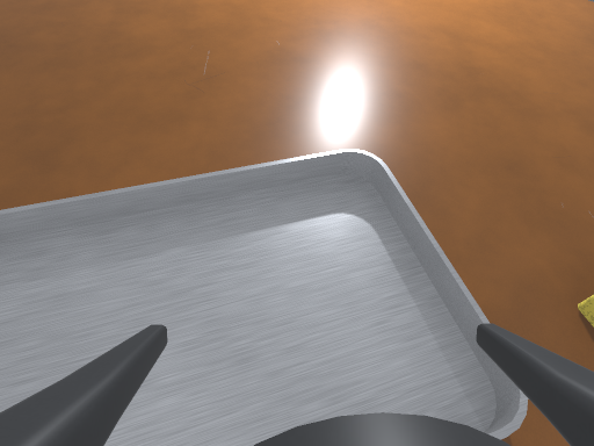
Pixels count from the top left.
Which is at a greater distance from the camera, point <511, 401> or point <102, 301>?
Answer: Point <102, 301>.
Out of the tray at pixel <250, 303> and point <46, 155>, which is closer in?
Answer: The tray at pixel <250, 303>.
camera to point <519, 290> distance pls
Answer in cm. A rough figure will do.
Answer: 21 centimetres.
Work out how far point <292, 27> is from the camera's viewpoint. Answer in cm. A rough figure will do.
Answer: 38 centimetres.
What's the depth of point <211, 134> in this frame, in cm? A rough figure will do.
Answer: 27 centimetres.
